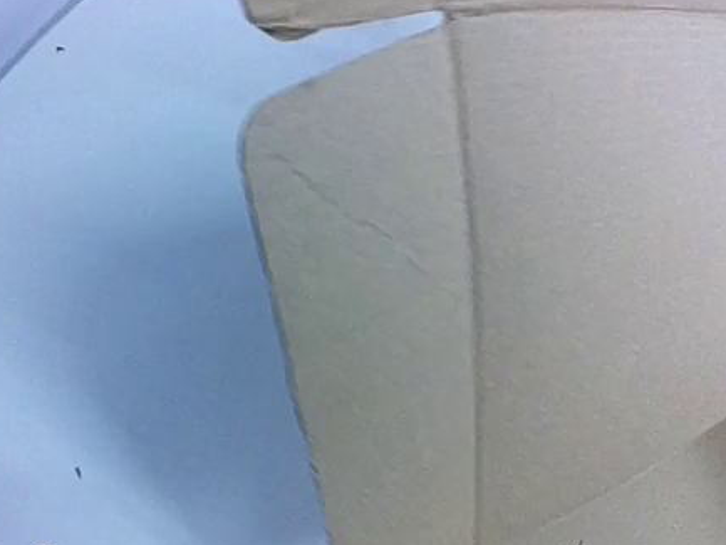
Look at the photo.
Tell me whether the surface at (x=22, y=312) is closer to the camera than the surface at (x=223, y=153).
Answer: yes
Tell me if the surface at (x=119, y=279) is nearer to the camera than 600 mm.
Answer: yes
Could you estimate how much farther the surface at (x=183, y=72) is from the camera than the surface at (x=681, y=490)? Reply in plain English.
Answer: That's about 81 mm.
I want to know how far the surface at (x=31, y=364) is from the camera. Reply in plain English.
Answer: Depth: 262 mm.
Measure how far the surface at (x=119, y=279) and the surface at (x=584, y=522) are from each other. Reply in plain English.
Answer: Close to 282 mm.
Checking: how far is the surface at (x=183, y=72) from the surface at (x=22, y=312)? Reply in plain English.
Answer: About 194 mm apart.
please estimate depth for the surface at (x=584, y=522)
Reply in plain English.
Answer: About 269 mm.
